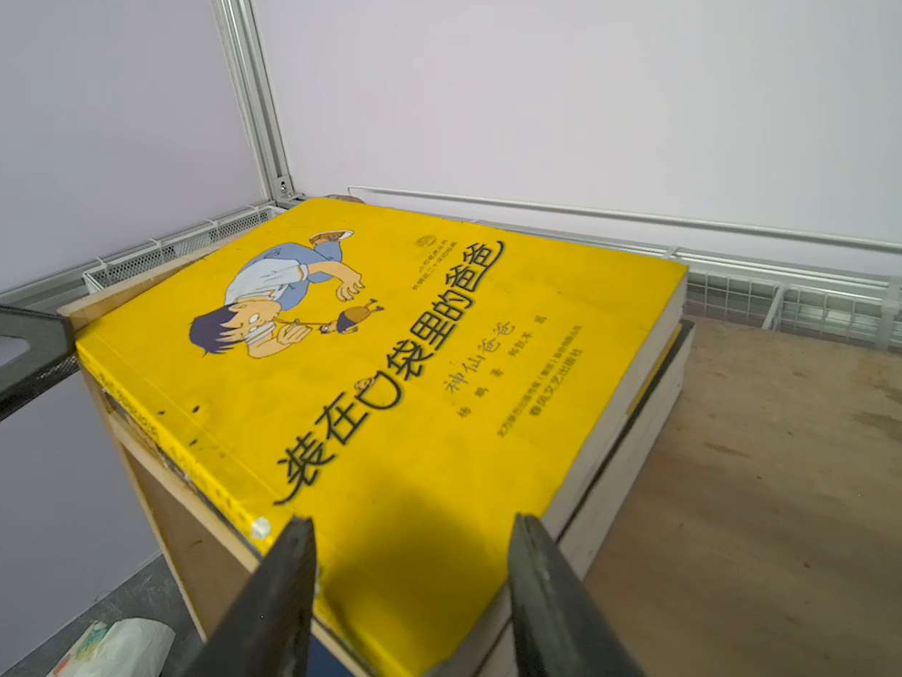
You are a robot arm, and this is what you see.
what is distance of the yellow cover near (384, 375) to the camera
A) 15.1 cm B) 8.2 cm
A) 15.1 cm
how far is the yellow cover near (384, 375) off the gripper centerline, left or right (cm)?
0.5 cm to the left
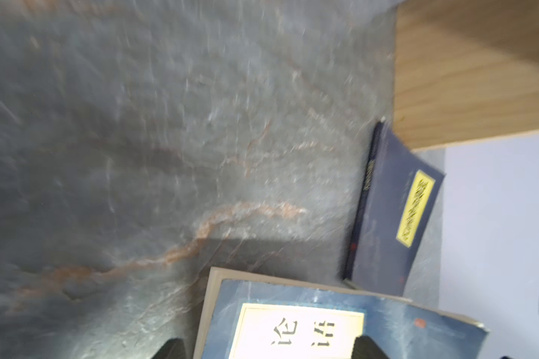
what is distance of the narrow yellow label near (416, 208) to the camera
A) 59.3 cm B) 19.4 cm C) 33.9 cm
C) 33.9 cm
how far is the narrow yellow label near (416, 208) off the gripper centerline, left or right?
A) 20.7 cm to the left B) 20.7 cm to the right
B) 20.7 cm to the right
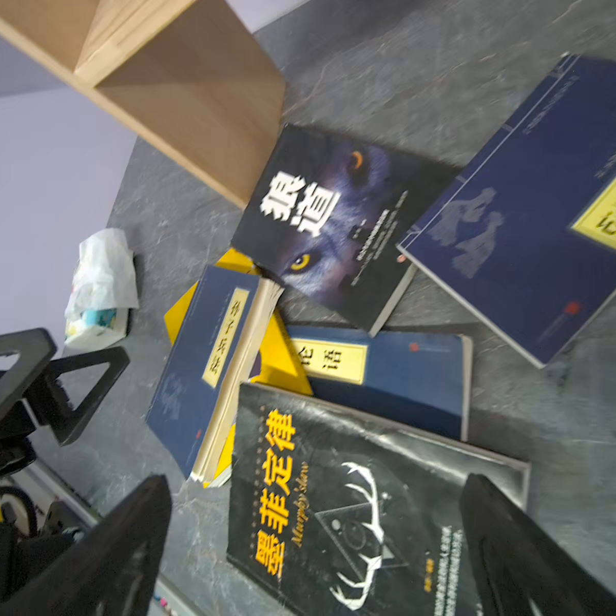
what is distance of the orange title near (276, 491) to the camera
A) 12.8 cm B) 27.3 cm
B) 27.3 cm
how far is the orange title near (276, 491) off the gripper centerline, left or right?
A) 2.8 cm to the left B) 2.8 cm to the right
A) 2.8 cm to the left
